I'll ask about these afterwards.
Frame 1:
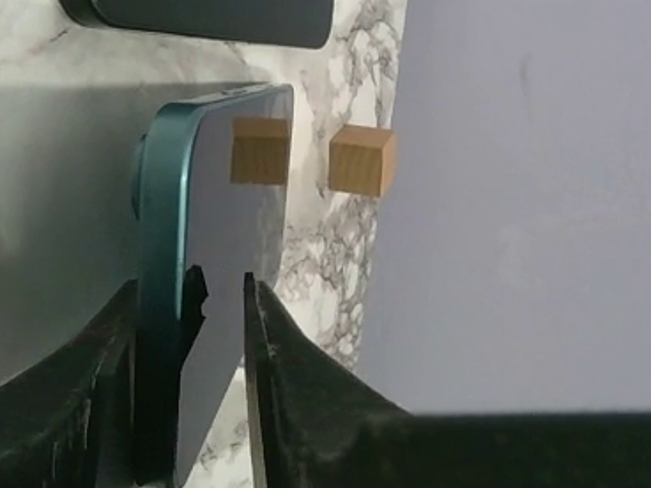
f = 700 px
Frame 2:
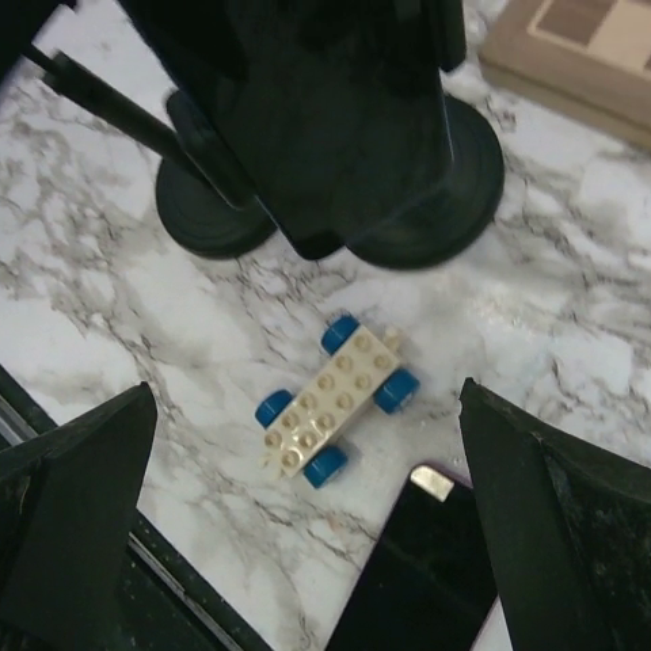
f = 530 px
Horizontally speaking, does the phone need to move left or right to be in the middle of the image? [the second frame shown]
left
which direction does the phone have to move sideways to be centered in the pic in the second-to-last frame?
right
